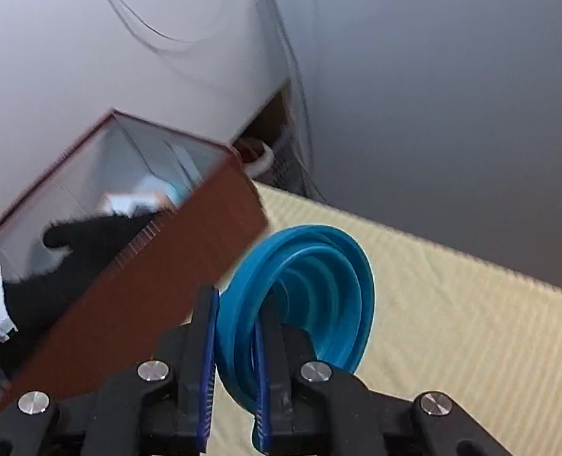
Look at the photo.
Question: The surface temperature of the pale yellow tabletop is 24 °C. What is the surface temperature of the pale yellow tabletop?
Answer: The surface temperature of the pale yellow tabletop is 24 °C.

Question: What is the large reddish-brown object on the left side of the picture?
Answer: An open box

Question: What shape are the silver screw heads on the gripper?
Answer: The silver screw heads are round.

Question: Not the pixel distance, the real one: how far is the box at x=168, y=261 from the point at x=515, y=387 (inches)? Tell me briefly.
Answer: ~10.7 inches

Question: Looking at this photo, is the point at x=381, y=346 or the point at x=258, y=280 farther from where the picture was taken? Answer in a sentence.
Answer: The point at x=381, y=346 is the more distant one.

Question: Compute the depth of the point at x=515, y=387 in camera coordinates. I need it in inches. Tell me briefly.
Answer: Close to 8.9 inches.

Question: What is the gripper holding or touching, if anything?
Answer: The gripper is holding a blue, ringed, flexible-looking object between its fingers.

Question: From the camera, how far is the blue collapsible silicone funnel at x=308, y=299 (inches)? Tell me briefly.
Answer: 5.2 inches or so.

